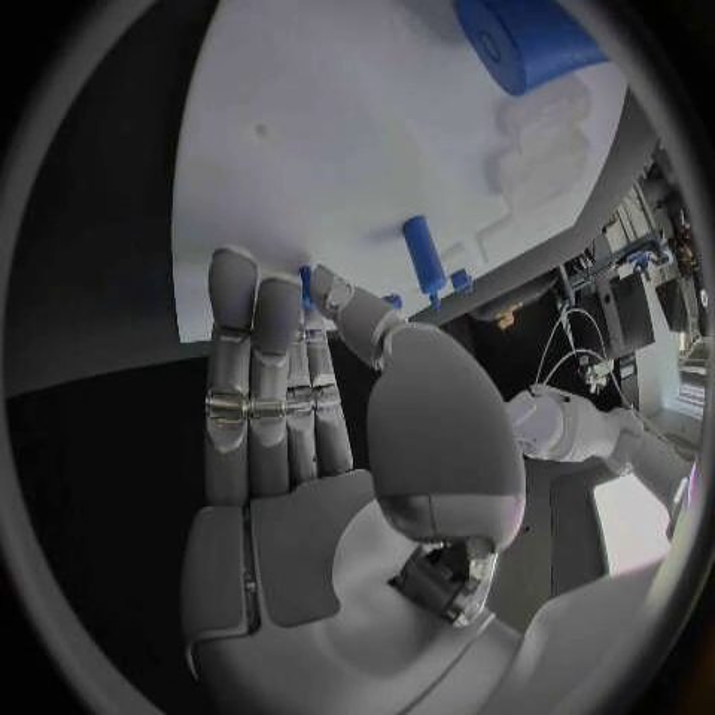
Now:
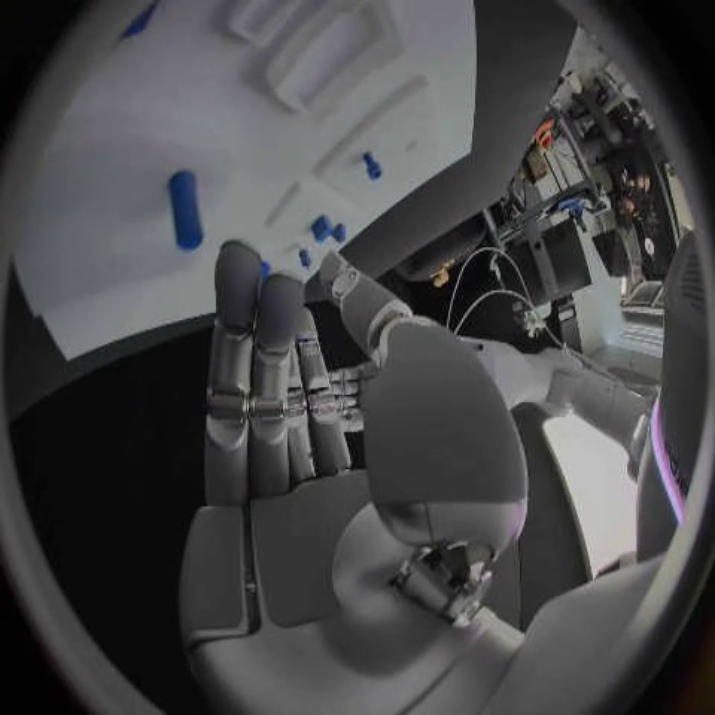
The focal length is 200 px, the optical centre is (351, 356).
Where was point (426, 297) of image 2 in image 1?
[488, 339]
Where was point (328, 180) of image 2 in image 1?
[480, 243]
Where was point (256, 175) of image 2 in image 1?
[445, 229]
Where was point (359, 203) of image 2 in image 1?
[487, 260]
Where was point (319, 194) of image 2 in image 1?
[469, 252]
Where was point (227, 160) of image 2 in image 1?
[437, 212]
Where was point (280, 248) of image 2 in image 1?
[418, 287]
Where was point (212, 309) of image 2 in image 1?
[336, 327]
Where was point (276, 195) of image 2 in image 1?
[444, 247]
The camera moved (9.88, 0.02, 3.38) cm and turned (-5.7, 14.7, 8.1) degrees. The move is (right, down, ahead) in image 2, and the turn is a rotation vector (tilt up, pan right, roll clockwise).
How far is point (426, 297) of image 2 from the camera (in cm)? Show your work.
Same point in image 1: (488, 339)
Lens distortion: too large to triangulate
Depth by eye ≈ 270.3 cm
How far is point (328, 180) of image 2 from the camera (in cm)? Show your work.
Same point in image 1: (480, 243)
Lens distortion: too large to triangulate
Depth by eye ≈ 16.2 cm
